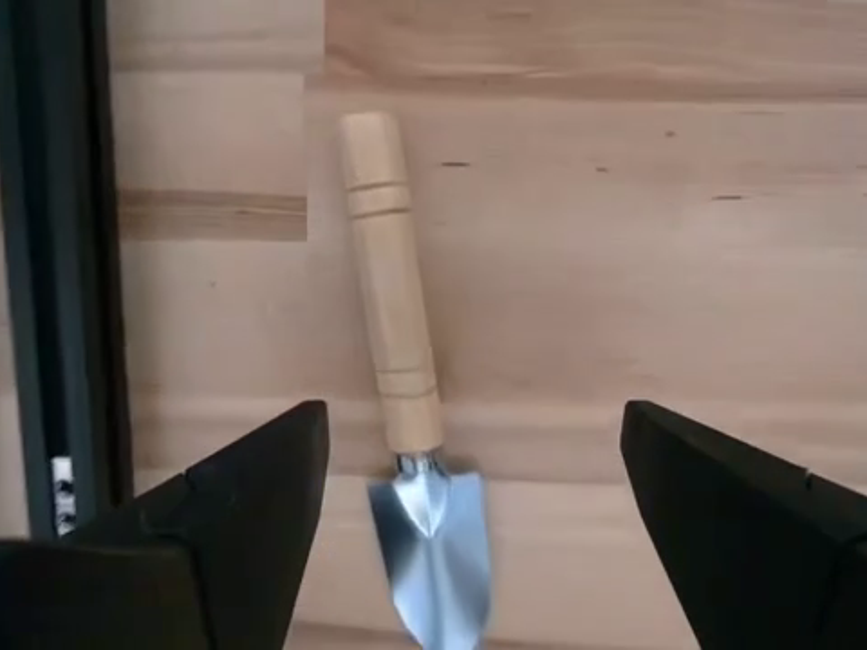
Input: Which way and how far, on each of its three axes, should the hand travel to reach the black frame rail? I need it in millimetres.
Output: Left 109 mm, up 18 mm, forward 51 mm
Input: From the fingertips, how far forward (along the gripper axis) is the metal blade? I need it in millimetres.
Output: Roughly 47 mm
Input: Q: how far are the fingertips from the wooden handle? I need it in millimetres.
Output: Roughly 63 mm
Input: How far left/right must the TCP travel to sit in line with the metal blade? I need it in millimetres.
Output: Left 9 mm
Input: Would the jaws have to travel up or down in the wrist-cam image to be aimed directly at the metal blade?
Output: Down
